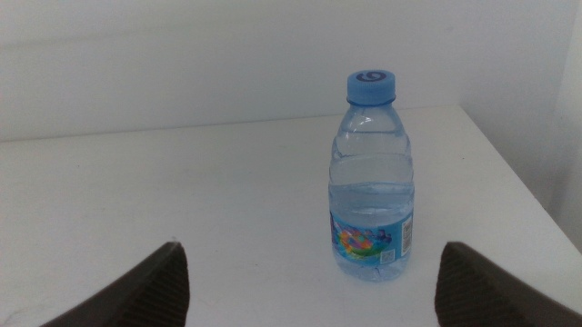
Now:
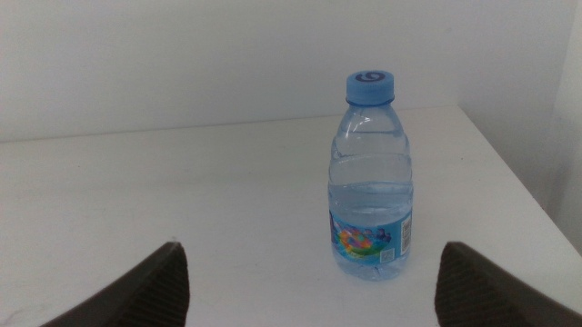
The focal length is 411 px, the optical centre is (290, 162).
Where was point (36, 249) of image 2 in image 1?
[36, 249]
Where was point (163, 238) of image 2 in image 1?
[162, 238]
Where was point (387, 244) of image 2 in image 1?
[388, 245]
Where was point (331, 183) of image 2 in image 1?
[331, 183]
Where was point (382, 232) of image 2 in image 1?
[382, 233]
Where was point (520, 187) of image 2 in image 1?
[521, 187]
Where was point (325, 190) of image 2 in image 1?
[325, 190]
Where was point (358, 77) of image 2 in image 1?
[359, 77]
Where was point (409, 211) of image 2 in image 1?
[410, 211]
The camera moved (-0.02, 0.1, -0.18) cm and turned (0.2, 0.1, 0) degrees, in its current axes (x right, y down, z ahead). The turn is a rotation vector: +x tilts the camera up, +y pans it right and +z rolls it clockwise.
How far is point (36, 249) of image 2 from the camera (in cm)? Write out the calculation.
In image 1: (36, 249)
Lens distortion: small
With the camera's turn undone = (36, 249) rotated by (-0.2, -0.1, 0) degrees = (35, 251)
Disparity in y = 251 - 249 = 2 px, too small to triangulate
Depth by eye ~ 41.3 cm
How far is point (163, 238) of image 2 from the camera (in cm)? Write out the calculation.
In image 1: (162, 238)
Lens distortion: small
With the camera's turn undone = (162, 238) rotated by (-0.2, -0.1, 0) degrees = (161, 240)
Disparity in x = 161 - 163 = -2 px, too small to triangulate
Depth by eye ~ 40.9 cm
